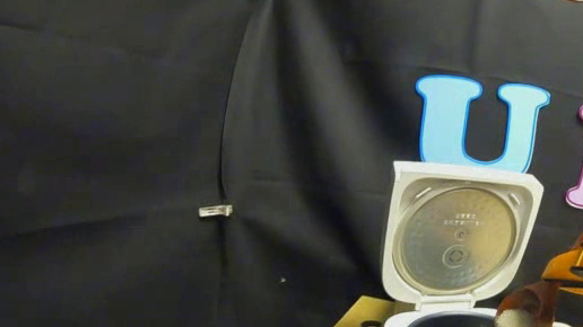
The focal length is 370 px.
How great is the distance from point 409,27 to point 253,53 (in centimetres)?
43.9

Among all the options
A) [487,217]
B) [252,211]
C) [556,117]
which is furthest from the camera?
[252,211]

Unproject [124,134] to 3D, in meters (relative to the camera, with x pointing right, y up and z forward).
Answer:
(-0.383, 0.088, 0.757)

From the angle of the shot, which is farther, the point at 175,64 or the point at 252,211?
the point at 252,211

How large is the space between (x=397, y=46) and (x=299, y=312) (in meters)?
0.900

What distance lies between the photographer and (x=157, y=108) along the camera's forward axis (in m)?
0.828

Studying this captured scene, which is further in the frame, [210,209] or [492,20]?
[210,209]

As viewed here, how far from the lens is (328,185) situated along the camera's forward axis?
0.952 m

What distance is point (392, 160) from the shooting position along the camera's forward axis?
0.893 m

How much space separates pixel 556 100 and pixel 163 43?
96.9 centimetres

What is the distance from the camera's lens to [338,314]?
3.189ft

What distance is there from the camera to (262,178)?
1.024 metres

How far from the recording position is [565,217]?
691 millimetres

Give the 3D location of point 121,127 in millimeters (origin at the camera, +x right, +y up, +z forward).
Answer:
(-389, 104, 748)

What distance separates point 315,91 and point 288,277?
59.5 cm

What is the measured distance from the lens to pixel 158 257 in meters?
0.836

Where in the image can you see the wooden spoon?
(521, 317)

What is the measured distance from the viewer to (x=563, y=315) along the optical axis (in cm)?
67.2
